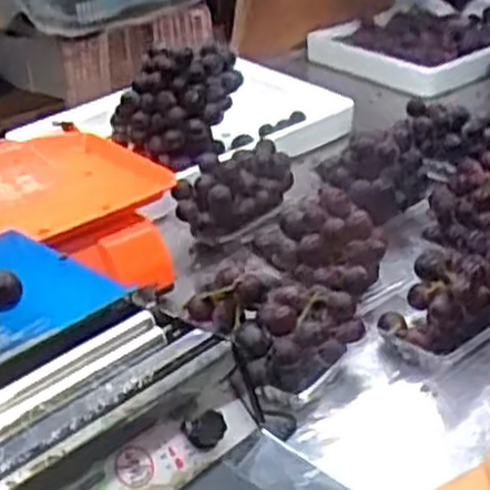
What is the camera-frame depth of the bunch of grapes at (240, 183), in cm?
104.3
